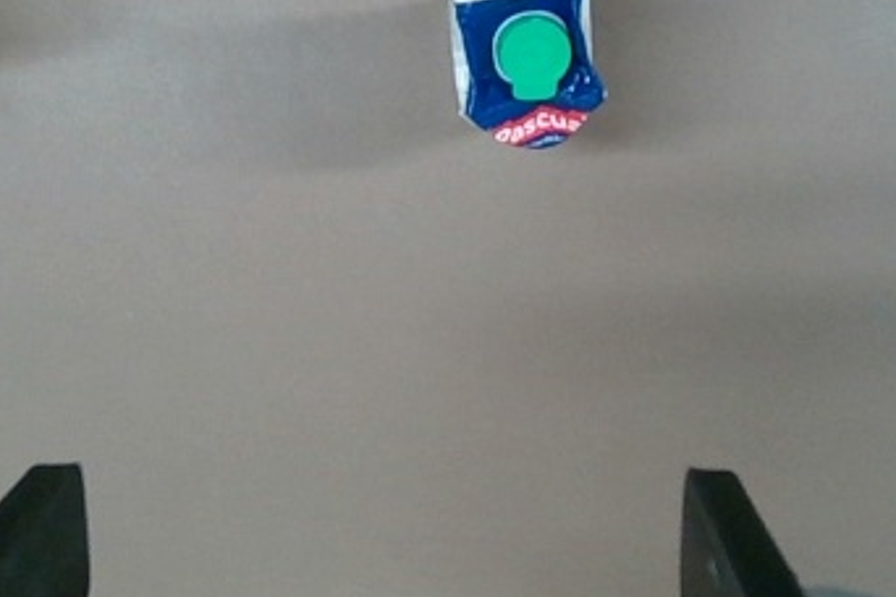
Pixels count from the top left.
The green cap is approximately 3.1 cm in width.
